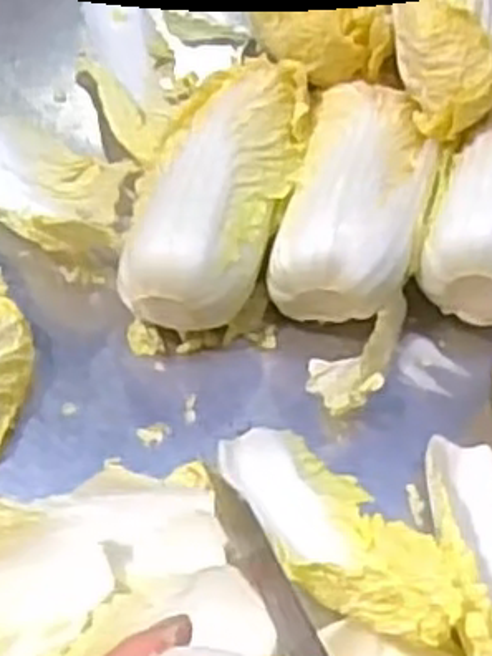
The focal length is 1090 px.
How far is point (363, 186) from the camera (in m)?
0.54
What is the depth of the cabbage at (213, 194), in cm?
57.2
